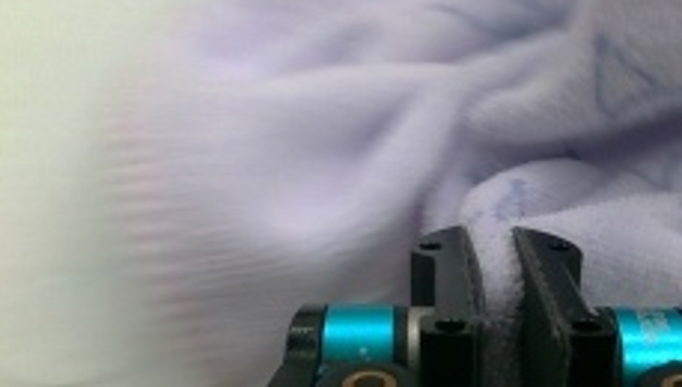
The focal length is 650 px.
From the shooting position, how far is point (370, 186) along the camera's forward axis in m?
0.125

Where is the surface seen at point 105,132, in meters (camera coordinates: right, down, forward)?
(-0.054, -0.014, 0.160)

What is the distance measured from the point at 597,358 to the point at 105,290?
0.098 m

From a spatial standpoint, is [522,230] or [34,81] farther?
[34,81]

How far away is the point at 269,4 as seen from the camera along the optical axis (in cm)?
17.4

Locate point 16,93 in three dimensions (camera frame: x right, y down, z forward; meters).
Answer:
(-0.077, -0.023, 0.169)

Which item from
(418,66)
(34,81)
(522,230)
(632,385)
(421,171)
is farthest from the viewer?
(34,81)

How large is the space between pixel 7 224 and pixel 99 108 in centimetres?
3.6

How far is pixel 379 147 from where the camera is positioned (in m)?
0.133

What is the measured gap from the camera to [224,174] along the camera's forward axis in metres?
0.132

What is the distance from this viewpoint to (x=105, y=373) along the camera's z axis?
0.398 ft

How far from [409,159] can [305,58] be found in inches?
1.78

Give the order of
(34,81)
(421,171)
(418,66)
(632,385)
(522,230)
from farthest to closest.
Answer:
(34,81)
(418,66)
(421,171)
(522,230)
(632,385)

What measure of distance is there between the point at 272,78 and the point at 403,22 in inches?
1.55

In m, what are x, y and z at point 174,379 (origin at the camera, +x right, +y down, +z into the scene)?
(-0.030, 0.034, 0.120)

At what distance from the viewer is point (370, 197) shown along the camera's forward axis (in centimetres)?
12.3

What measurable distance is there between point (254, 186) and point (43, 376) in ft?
0.168

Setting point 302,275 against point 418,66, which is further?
point 418,66

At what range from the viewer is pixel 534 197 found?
12.1cm

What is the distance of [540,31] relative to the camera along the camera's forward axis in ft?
0.540

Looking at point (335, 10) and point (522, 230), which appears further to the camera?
point (335, 10)

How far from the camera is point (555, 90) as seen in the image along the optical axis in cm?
13.4
